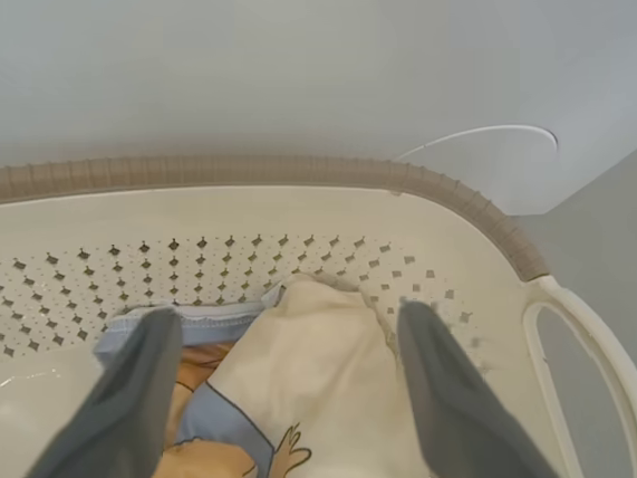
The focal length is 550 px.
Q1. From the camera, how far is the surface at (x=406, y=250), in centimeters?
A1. 23.0 cm.

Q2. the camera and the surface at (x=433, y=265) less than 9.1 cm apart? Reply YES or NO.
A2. NO.

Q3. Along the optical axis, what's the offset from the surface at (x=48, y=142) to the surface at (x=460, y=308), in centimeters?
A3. 4.3 cm.

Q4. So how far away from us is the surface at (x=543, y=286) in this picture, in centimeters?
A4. 19.8 cm.

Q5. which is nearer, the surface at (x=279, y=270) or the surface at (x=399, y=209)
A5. The surface at (x=399, y=209).

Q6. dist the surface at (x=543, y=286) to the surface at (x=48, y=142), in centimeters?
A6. 18.0 cm.

